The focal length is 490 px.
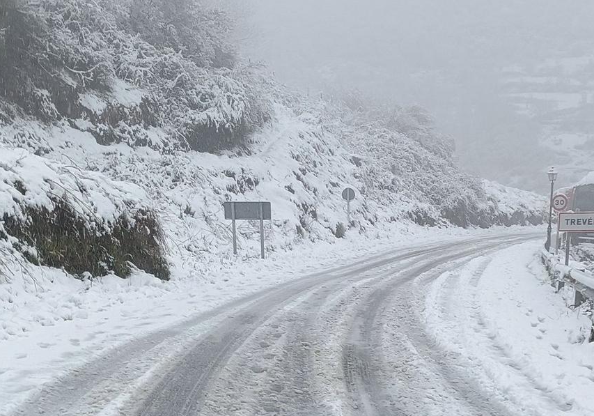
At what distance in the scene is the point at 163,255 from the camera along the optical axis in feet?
38.0

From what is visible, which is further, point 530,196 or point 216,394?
point 530,196

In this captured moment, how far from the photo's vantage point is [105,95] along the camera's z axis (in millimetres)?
18297

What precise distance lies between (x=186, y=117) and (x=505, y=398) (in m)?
17.9

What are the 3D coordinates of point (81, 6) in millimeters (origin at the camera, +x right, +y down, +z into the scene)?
(-8159, -7646, 18602)

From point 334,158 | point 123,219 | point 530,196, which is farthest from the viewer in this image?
point 530,196

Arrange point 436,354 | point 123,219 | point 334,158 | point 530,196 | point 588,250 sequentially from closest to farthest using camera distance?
point 436,354
point 123,219
point 588,250
point 334,158
point 530,196

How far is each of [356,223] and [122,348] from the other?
2090 cm

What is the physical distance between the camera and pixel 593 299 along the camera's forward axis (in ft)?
23.4

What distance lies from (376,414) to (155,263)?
25.1 feet

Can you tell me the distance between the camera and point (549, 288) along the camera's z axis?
11314mm

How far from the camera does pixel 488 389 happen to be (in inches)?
194

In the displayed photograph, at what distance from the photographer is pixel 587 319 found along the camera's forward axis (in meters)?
7.38

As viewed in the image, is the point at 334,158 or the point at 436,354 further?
the point at 334,158

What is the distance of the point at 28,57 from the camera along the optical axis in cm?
1590

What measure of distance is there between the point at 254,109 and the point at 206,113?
11.9 feet

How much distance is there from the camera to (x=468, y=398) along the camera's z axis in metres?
4.72

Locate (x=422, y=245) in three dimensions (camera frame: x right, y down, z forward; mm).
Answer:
(6312, 1869, 24351)

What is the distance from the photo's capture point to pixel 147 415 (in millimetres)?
4247

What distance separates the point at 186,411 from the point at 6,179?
256 inches

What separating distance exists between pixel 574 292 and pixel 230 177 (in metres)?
14.3

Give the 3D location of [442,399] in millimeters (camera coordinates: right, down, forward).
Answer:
(1383, 1808, 4663)

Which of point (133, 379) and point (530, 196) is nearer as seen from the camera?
point (133, 379)
